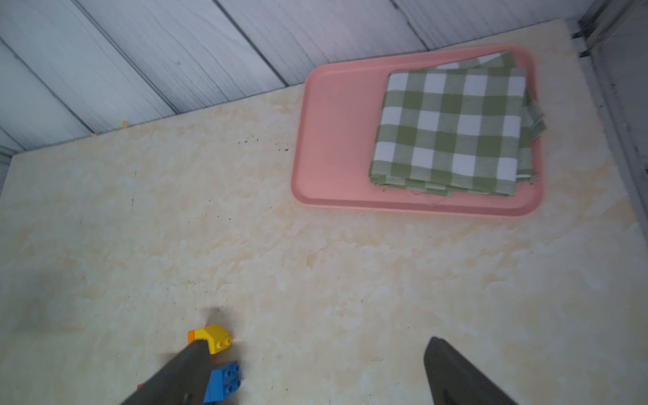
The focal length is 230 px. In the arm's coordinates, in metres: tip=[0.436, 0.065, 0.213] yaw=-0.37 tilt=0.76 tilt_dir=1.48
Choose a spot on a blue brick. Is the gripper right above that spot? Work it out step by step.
Blue brick: at (223, 385)
Spot straight below the gripper: (361, 297)
Gap right in the picture ≈ -0.167 m
Gap up in the picture ≈ -0.099 m
Picture right, in the arm's axes = (cos(yaw), sin(yaw)) = (cos(-0.37), sin(-0.37)) = (0.932, -0.362)
Picture up, in the arm's axes = (-sin(yaw), cos(yaw)) = (0.362, 0.932)
Move = gap right × picture right + gap up × picture up = -0.167 × (0.932, -0.362) + (-0.099) × (0.362, 0.932) = (-0.191, -0.032) m
Target = tip + move = (0.436, 0.065) + (-0.191, -0.032) = (0.245, 0.033) m
Length of the move = √((-0.191)² + (-0.032)²) = 0.194 m
Lined up (within 0.02 m)? 0.194 ≥ 0.02, so no
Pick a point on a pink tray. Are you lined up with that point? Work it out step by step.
Pink tray: at (345, 87)
Spot straight below the gripper: (361, 297)
Gap right in the picture ≈ -0.013 m
Gap up in the picture ≈ 0.282 m
Picture right, in the arm's axes = (cos(yaw), sin(yaw)) = (cos(-0.37), sin(-0.37)) = (0.932, -0.362)
Picture up, in the arm's axes = (-sin(yaw), cos(yaw)) = (0.362, 0.932)
Move = gap right × picture right + gap up × picture up = -0.013 × (0.932, -0.362) + 0.282 × (0.362, 0.932) = (0.090, 0.268) m
Target = tip + move = (0.436, 0.065) + (0.090, 0.268) = (0.526, 0.333) m
Length of the move = √(0.090² + 0.268²) = 0.283 m
Lined up (within 0.02 m)? 0.283 ≥ 0.02, so no
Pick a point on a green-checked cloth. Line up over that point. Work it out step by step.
Green-checked cloth: at (451, 117)
Spot straight below the gripper: (361, 297)
Gap right in the picture ≈ 0.121 m
Gap up in the picture ≈ 0.206 m
Picture right, in the arm's axes = (cos(yaw), sin(yaw)) = (cos(-0.37), sin(-0.37)) = (0.932, -0.362)
Picture up, in the arm's axes = (-sin(yaw), cos(yaw)) = (0.362, 0.932)
Move = gap right × picture right + gap up × picture up = 0.121 × (0.932, -0.362) + 0.206 × (0.362, 0.932) = (0.187, 0.148) m
Target = tip + move = (0.436, 0.065) + (0.187, 0.148) = (0.623, 0.213) m
Length of the move = √(0.187² + 0.148²) = 0.238 m
Lined up already (within 0.02 m)? 0.238 ≥ 0.02, so no
